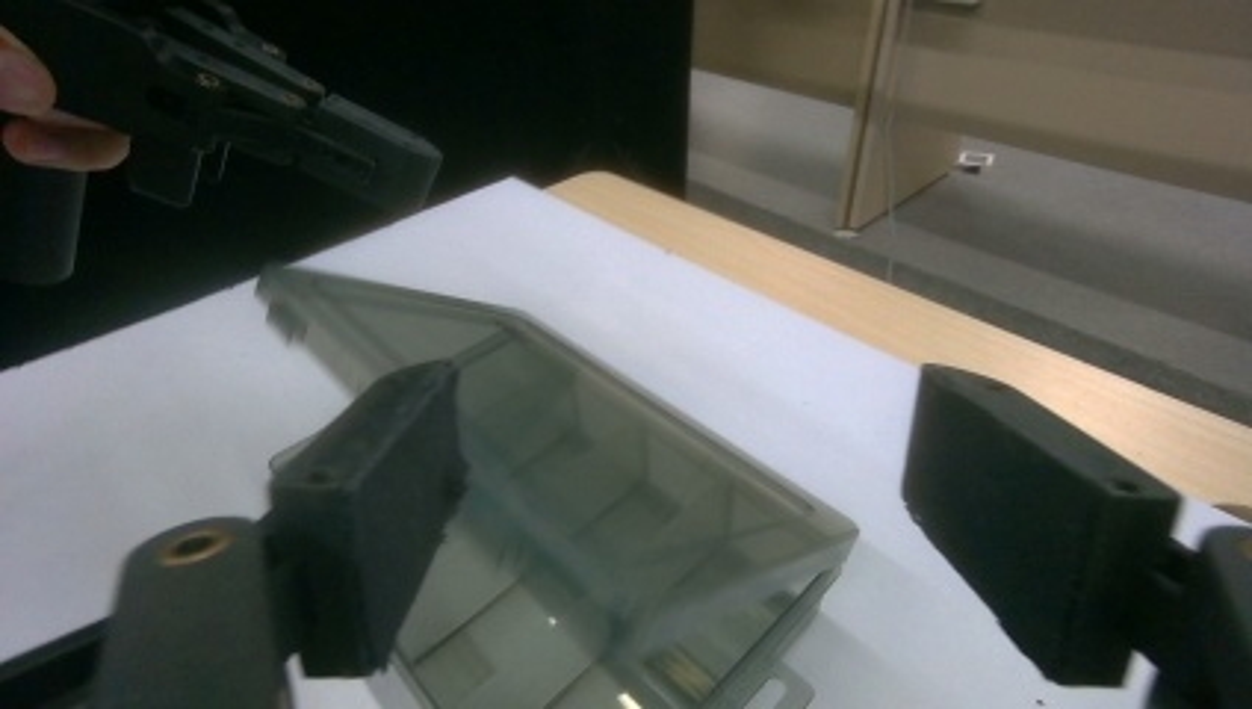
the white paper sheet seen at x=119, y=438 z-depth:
0.341m.
